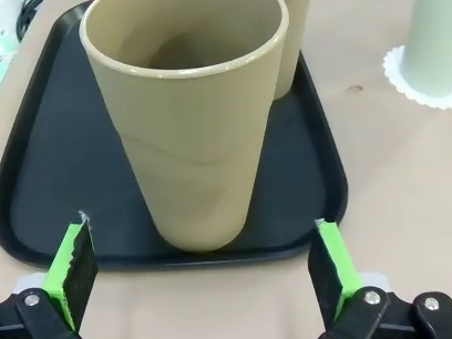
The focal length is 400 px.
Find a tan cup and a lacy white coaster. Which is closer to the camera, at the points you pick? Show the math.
Tan cup: at (184, 43), depth ≈ 21.5 cm
Lacy white coaster: at (393, 60), depth ≈ 38.3 cm
Compare the depths: 21.5 < 38.3
Closer to the camera: tan cup
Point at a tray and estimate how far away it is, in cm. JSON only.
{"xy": [63, 168], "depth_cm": 30.9}
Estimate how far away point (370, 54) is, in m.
0.392
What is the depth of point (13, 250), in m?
0.249
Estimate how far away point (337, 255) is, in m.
0.110
